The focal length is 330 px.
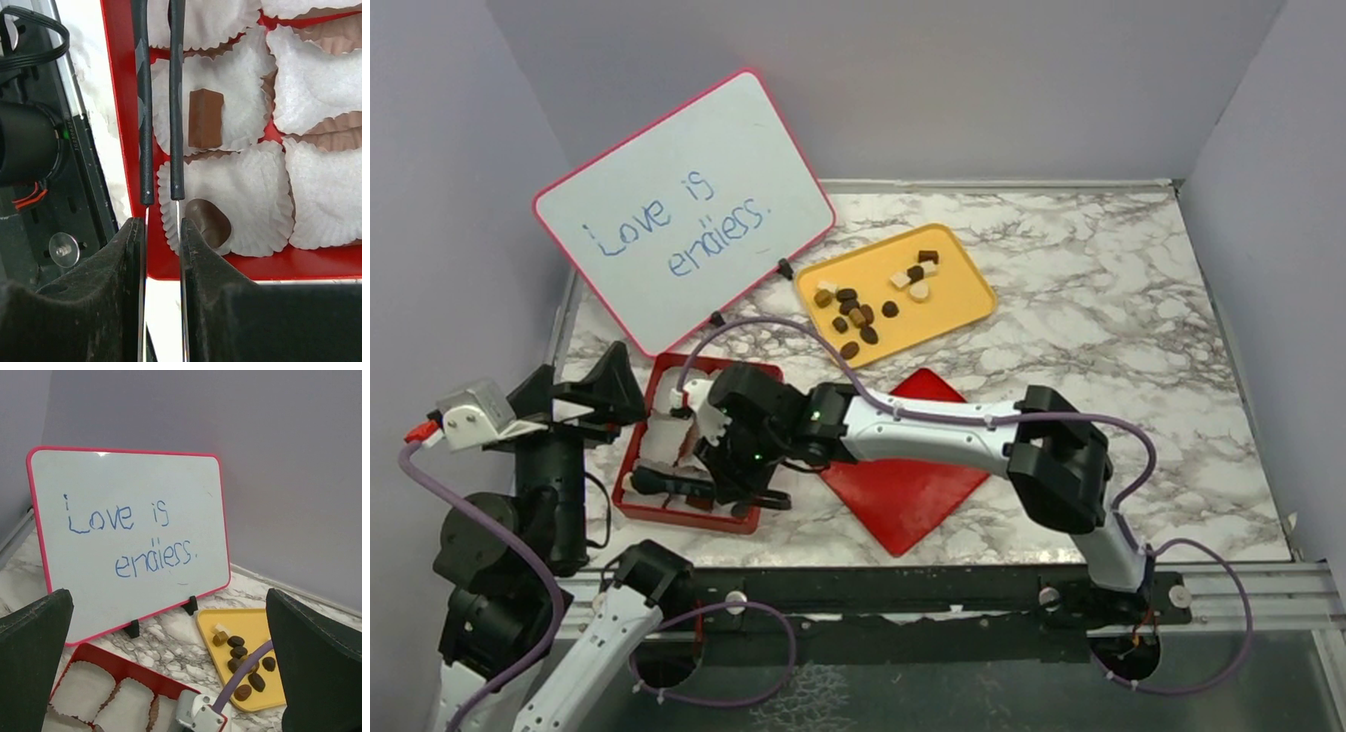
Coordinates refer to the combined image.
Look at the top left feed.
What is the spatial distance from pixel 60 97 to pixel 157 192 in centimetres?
11.4

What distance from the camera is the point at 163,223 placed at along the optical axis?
8.70 inches

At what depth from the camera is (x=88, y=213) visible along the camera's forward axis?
0.26m

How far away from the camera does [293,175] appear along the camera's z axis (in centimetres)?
20.0

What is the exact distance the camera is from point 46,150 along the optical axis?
23.7 centimetres

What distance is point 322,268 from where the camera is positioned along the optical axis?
0.543ft

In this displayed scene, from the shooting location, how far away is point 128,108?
187 millimetres

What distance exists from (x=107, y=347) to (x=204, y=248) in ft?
0.16

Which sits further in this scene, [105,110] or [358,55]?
[105,110]

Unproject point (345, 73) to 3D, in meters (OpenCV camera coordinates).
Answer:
(0.095, -0.062, 0.189)

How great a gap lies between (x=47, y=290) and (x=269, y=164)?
0.17 m

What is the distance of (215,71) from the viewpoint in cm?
21.3

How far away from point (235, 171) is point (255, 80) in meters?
0.06

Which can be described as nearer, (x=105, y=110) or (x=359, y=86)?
(x=359, y=86)

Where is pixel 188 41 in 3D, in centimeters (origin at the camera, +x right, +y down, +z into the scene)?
(0.5, -8.9, 20.9)

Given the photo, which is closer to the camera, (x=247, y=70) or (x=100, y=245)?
(x=247, y=70)

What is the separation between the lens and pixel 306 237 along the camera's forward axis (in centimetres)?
19.9
